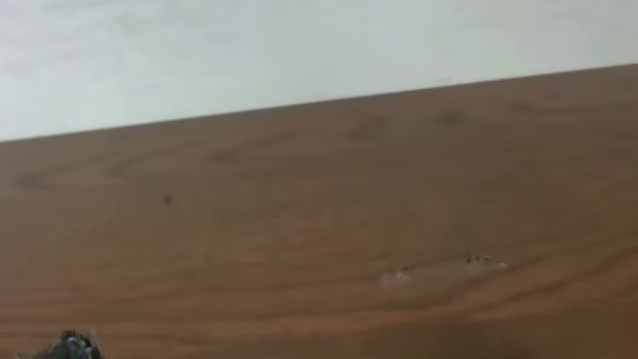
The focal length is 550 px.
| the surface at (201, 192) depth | 492 mm. |
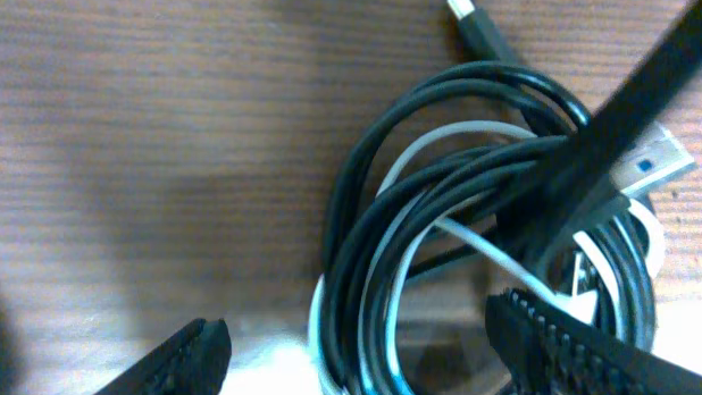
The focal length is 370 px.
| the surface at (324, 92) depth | 109 mm. |
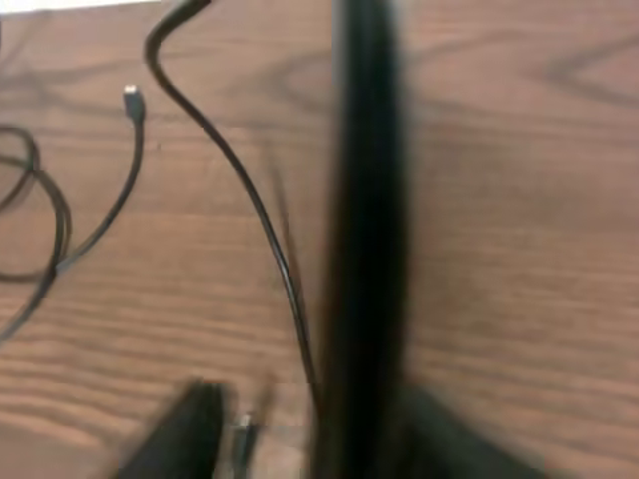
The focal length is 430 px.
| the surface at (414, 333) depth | 237 mm. |
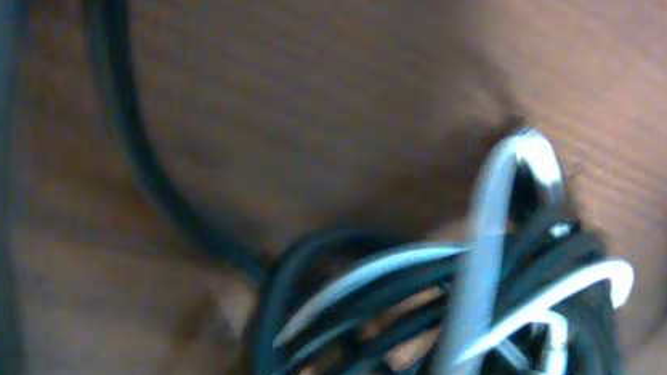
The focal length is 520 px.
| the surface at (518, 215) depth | 117 mm. |
